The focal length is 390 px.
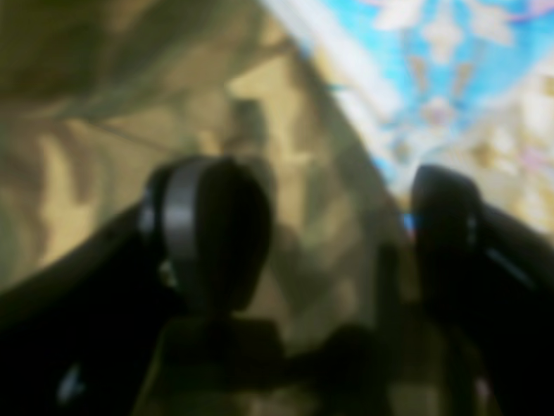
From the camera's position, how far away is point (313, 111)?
0.121 meters

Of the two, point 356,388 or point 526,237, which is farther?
point 356,388

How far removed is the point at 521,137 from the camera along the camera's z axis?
0.121 meters

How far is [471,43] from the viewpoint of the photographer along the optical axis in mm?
124

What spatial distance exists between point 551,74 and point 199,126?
0.118m

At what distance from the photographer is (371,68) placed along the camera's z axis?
125mm

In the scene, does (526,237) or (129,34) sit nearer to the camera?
(526,237)

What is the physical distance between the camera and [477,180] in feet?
0.396

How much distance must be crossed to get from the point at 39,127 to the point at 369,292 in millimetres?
104

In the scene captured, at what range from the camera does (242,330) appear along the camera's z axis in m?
0.107

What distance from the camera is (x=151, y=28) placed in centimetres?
13.5

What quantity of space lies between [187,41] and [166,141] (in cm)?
4.4

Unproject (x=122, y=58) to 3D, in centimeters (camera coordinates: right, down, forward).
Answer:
(-4.8, -4.7, 12.4)

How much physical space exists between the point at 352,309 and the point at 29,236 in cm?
9.0

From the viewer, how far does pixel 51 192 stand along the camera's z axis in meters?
0.114

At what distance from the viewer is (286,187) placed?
0.109 m

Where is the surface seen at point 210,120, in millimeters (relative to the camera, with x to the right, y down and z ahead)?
(-19, -25, 113)

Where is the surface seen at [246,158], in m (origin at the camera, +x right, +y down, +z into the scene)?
(-0.008, -0.014, 0.110)

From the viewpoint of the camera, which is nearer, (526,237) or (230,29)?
(526,237)

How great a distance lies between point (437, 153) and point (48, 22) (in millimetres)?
138
